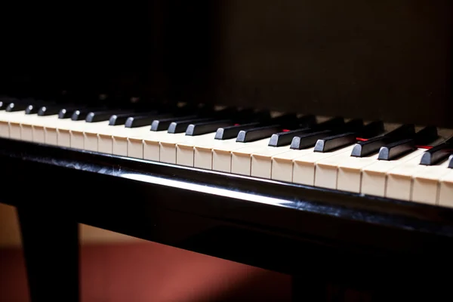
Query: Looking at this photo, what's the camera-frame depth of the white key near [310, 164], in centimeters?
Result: roughly 67.2 centimeters
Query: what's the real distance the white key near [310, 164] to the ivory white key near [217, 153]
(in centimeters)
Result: roughly 9.3 centimeters
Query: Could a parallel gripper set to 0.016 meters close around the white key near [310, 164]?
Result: no
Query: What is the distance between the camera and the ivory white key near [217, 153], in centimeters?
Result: roughly 72.3 centimeters
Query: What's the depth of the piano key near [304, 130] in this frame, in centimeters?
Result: roughly 80.3 centimeters
